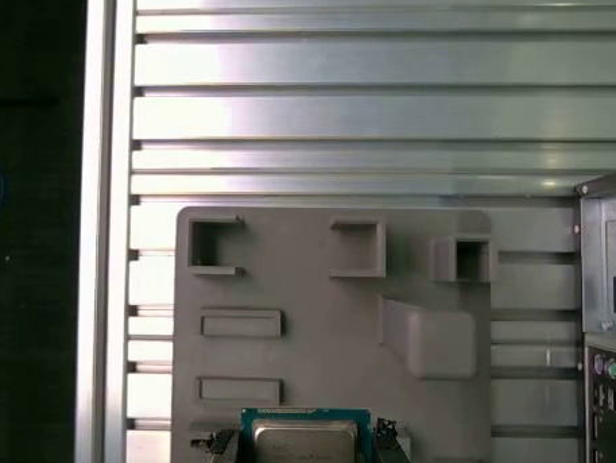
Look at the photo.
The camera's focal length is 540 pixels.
Guess how far the grey moulded fixture plate @ [425, 263] is from the lens. In metres, please. No need to be exact. Return JSON. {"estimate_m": 0.37}
How far away from the viewer does pixel [591, 26] sit? In metres, please. No need to be exact. Return JSON. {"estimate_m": 0.40}
please estimate depth for pixel [205, 224]
In metres, please. No need to be exact. Return JSON. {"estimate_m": 0.36}
Compute the depth of pixel [266, 247] in camera coordinates. In metres, please. No need to be exact. Return JSON. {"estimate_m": 0.37}
Let me know the depth of pixel [371, 99]. In metres, please. No need to be exact. Return JSON. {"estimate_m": 0.39}
Pixel [231, 265] — depth? In metres, please. No need to be exact. Return JSON. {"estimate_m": 0.37}
Guess how far pixel [600, 227] is from the lens. In metres, please. No need to be exact. Return JSON. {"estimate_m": 0.37}
camera to pixel [61, 26] distance pls
In metres, please. No need to be exact. Return JSON. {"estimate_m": 1.27}
